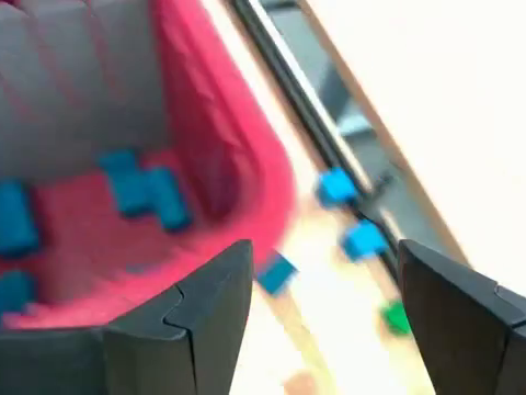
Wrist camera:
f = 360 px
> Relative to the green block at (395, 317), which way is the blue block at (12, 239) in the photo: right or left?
left
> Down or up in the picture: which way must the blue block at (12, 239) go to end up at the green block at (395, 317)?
down
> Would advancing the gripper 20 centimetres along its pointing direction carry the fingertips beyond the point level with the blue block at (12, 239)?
yes
